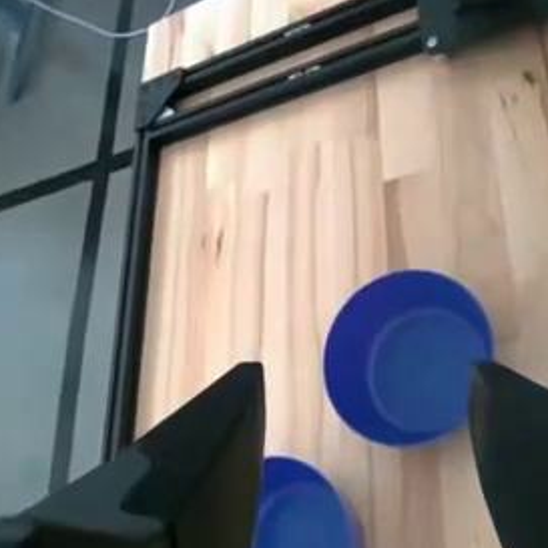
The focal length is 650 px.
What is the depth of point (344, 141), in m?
0.572
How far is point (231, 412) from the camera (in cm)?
8.4
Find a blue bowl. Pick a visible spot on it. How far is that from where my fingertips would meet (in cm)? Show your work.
Where the fingertips would meet: pixel (373, 397), depth ≈ 11.0 cm
Blue bowl: pixel (408, 344), depth ≈ 47.7 cm
Ahead = object depth − fingertip depth = 47.7 − 11.0 = 36.7 cm
Right of the fingertips ≈ 6.0 cm
Down from the fingertips ≈ 2.5 cm
Total distance = √(ahead² + right² + down²) = √(36.7² + 6.0² + 2.5²) = 37.3 cm
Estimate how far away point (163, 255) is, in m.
0.632
